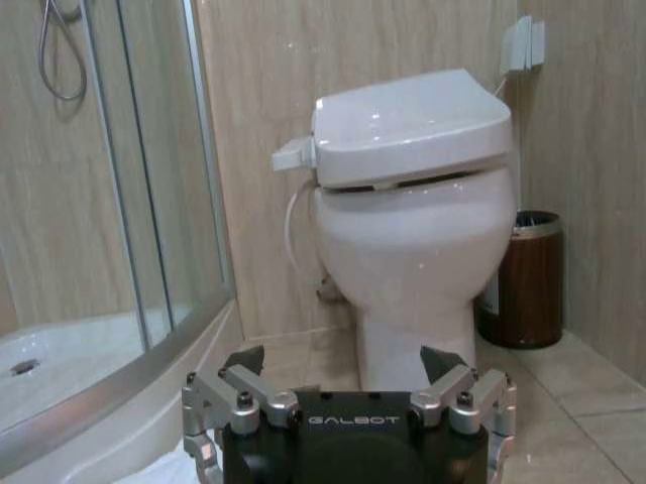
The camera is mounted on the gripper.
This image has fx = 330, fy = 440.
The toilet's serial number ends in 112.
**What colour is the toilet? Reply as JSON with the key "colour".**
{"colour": "white"}

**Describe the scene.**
This is a bathroom with beige walls and a tiled floor, seen from a low viewpoint. A toilet with a closed lid stands in the middle, with a glass shower enclosure on the left and a bin behind it on the right. A black and silver gripper is visible at the bottom edge.

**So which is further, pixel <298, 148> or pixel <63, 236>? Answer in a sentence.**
Of the two, pixel <298, 148> and pixel <63, 236>, the farther is pixel <63, 236>.

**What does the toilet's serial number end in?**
The toilet's serial number ends in 112.

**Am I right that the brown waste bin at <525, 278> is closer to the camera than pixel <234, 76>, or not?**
yes

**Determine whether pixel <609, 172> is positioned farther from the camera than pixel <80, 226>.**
no

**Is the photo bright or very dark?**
The photo is fairly bright, with the whole scene easy to make out.

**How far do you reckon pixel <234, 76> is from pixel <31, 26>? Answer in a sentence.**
Between pixel <234, 76> and pixel <31, 26>, the distance is 72.3 cm.

